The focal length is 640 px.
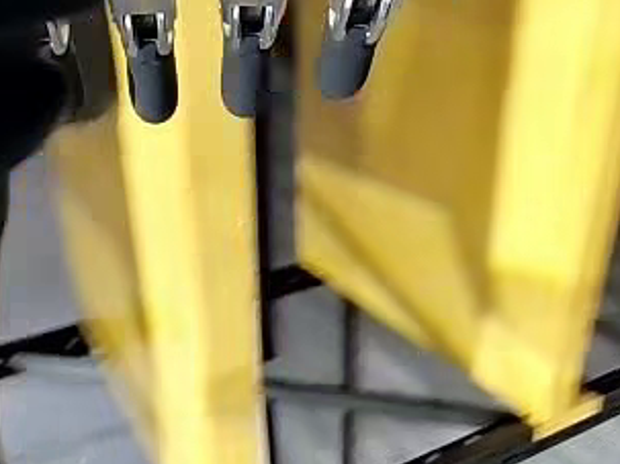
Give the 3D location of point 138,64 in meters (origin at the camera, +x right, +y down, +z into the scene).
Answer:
(-0.043, -0.042, 0.157)

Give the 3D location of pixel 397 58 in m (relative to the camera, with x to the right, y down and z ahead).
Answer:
(0.088, -0.178, 0.676)

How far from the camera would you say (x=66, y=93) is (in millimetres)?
65

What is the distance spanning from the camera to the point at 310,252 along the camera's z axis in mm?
906

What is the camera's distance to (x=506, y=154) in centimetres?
59.2

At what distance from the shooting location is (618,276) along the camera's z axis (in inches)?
28.05

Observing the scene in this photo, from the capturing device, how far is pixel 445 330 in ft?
2.36

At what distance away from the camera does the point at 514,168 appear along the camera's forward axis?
0.59 m

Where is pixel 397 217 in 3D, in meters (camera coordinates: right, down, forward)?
(0.096, -0.016, 0.737)

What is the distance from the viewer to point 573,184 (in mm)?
546

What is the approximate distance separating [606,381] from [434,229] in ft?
0.73

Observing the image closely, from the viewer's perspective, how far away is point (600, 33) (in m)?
0.50

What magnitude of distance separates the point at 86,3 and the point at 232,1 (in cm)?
9.4

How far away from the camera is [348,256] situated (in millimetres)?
834
